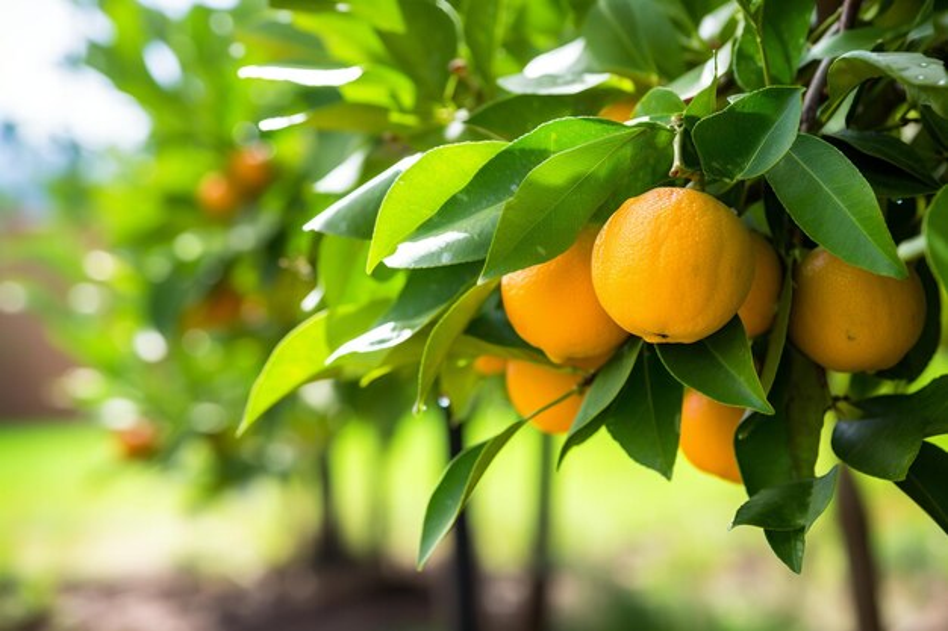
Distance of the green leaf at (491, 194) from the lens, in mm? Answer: Seen from the camera, the green leaf at (491, 194) lies at a depth of 666 mm.
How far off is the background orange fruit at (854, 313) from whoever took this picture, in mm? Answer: The depth of the background orange fruit at (854, 313) is 688 mm.
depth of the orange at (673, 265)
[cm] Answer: Looking through the camera, the orange at (673, 265) is about 64.6 cm away.
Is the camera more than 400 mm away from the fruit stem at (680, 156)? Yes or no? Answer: yes
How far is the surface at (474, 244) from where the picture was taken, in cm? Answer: The depth of the surface at (474, 244) is 66.9 cm.
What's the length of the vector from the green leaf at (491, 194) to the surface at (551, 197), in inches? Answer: The direct distance between the green leaf at (491, 194) and the surface at (551, 197) works out to 1.1 in.
